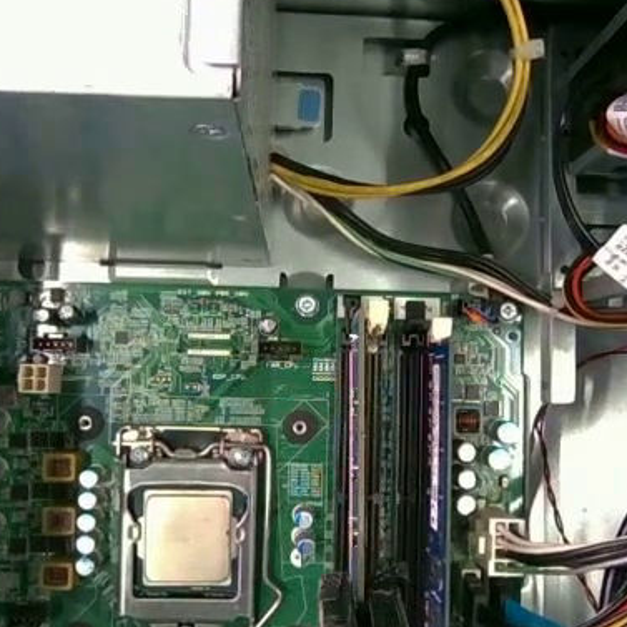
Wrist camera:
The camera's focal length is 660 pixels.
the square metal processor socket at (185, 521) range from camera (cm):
22.6
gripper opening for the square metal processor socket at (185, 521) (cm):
3.0
